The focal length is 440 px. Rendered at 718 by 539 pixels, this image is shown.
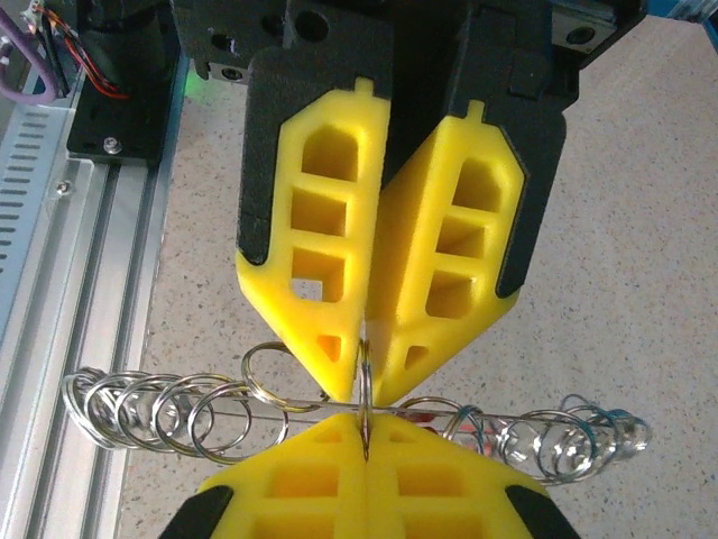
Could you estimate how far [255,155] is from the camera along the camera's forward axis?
7.9 centimetres

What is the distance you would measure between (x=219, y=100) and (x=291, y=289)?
385 millimetres

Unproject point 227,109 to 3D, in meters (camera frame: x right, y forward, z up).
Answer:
(-0.125, 0.408, 0.154)

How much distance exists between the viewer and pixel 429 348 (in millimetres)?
93

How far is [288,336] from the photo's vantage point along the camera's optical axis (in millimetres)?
87

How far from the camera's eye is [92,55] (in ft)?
1.108

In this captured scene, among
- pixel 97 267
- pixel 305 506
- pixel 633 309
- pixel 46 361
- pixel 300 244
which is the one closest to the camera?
pixel 305 506

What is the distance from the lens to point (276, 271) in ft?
0.273

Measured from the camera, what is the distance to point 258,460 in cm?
7.0

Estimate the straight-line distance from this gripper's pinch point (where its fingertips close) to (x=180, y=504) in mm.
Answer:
243

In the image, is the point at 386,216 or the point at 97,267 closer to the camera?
the point at 386,216

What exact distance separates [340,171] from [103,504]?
284 mm

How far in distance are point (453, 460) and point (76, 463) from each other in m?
0.293

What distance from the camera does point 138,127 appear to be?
36.6cm

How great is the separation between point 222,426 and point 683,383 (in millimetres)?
393

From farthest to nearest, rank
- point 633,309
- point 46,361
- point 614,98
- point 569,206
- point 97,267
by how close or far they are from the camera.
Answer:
point 614,98, point 569,206, point 633,309, point 97,267, point 46,361

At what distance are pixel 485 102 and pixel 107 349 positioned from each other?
30.8 centimetres

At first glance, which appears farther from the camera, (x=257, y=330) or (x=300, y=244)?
(x=257, y=330)

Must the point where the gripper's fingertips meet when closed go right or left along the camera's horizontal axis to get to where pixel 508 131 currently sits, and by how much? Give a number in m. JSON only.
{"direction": "right", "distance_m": 0.028}

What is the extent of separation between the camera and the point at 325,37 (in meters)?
0.080

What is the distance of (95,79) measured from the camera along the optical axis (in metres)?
0.352

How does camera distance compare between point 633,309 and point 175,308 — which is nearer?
point 175,308

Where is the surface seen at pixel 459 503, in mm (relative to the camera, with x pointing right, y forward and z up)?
(13, 58, -31)

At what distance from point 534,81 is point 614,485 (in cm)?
36.2

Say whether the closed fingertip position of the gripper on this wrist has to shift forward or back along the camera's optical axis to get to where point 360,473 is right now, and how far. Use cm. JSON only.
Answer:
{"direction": "back", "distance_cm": 2.7}

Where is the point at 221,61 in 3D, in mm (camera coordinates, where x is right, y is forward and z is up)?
(-35, 110, 54)

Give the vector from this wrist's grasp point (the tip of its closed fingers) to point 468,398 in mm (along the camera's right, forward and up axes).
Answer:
(83, 249, -62)
